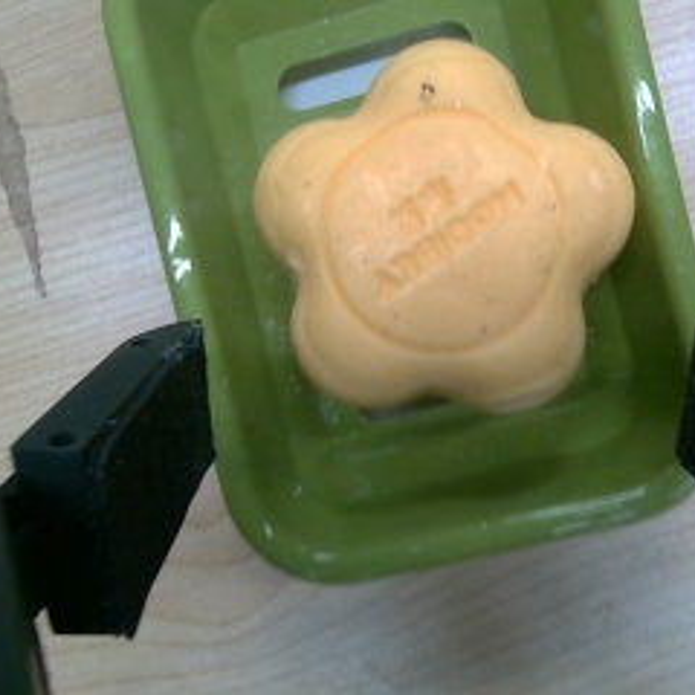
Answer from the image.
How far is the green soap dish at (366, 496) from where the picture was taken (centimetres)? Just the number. 12.8
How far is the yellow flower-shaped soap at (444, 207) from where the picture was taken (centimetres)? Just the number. 9.7
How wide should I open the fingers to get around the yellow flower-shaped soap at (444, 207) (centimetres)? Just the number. 5.5
